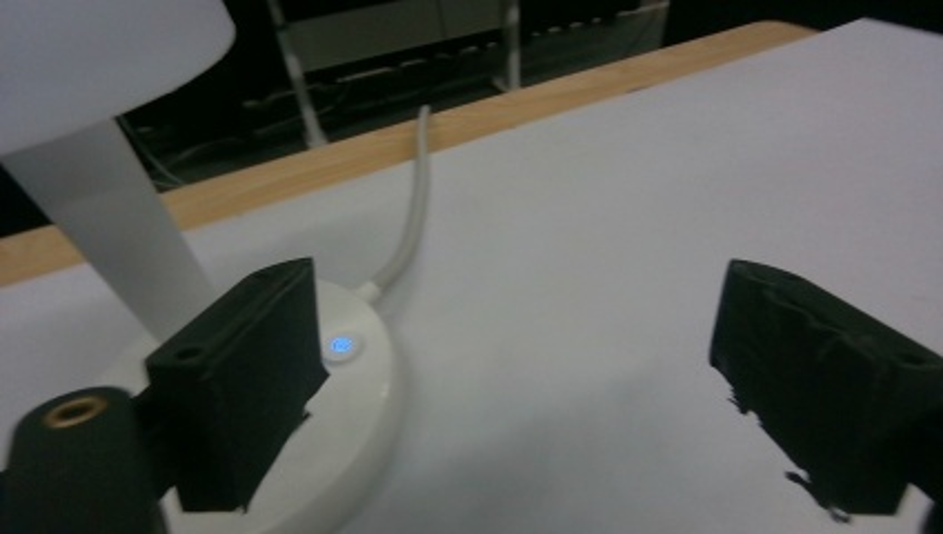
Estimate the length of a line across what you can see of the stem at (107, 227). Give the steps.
Real size ≈ 2.2 cm
Edges: (80, 251), (152, 189)
Size in pixels = √((152 − 80)² + (251 − 189)²) = 95 px
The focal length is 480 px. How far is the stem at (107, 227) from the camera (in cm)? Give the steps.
Depth = focal length × real size / size in pixels = 480 × 2.2 / 95 = 11.1 cm
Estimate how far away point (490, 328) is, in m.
0.23
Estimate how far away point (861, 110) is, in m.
0.35
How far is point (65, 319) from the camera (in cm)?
25.1
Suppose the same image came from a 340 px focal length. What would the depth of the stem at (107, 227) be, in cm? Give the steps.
Depth = focal length × real size / size in pixels = 340 × 2.2 / 95 = 7.9 cm
